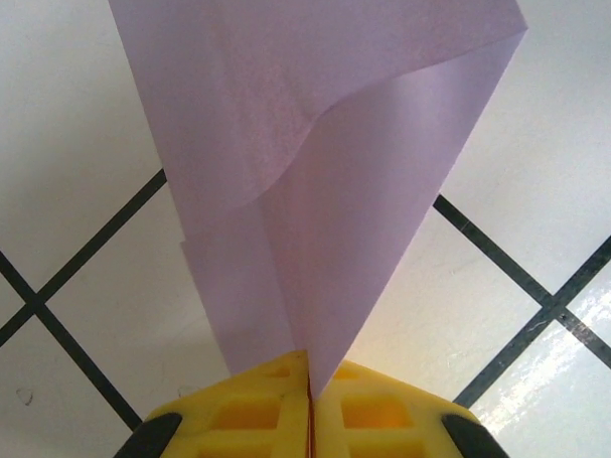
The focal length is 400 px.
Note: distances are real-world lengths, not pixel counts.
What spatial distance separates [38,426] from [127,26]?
0.119 meters

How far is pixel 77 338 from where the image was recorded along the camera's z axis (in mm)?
111

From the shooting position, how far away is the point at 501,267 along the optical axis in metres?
0.104

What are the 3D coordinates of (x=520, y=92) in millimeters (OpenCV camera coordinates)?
(60, -38, 109)

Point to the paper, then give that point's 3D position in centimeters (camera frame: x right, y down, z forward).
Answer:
(325, 176), at (0.5, -1.4, 10.9)

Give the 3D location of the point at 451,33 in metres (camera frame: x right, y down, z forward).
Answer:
(0.041, -0.055, 0.112)

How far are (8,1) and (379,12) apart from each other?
118mm

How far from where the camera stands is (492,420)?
9.9cm

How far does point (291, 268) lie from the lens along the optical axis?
4.22 inches

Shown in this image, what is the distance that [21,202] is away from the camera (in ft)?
0.384

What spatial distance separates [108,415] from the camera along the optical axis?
0.107 metres

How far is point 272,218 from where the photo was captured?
0.109 metres

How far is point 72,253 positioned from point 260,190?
0.057m

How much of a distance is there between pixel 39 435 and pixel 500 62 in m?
0.164

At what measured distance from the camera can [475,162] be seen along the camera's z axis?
10.8cm
